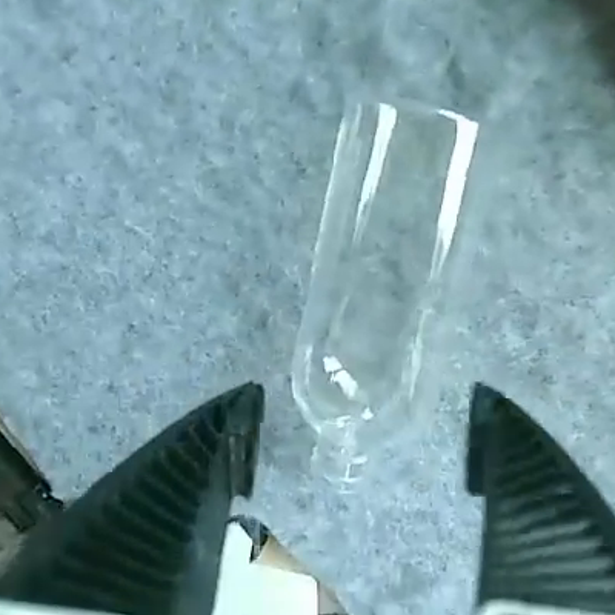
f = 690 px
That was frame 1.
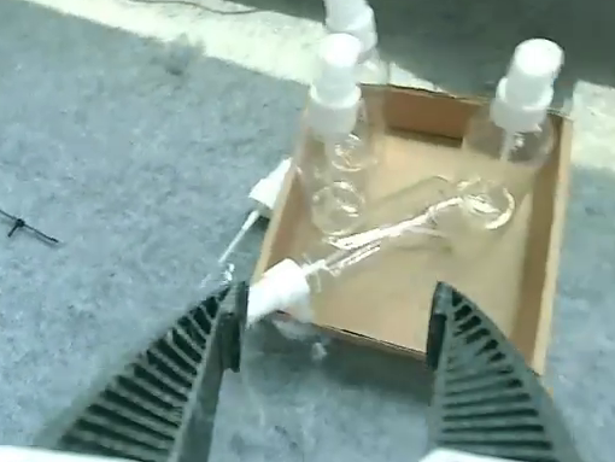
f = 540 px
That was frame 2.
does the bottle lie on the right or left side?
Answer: right
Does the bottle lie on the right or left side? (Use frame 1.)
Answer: right
